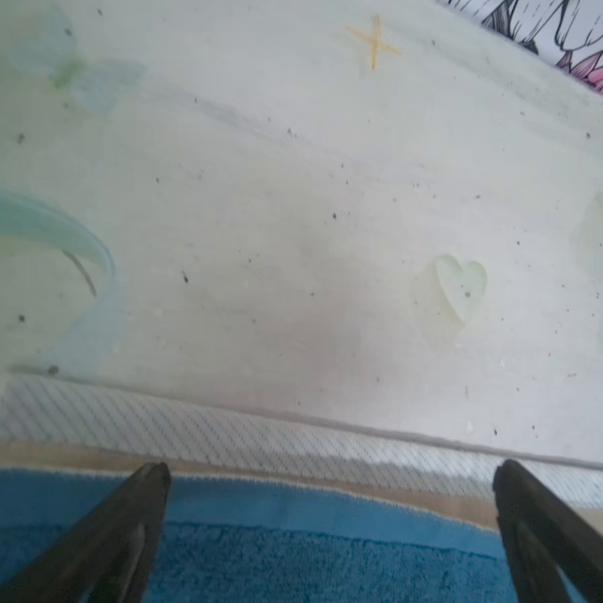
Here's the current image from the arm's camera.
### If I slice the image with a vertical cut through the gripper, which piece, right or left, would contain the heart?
right

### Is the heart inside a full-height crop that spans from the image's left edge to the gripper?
no

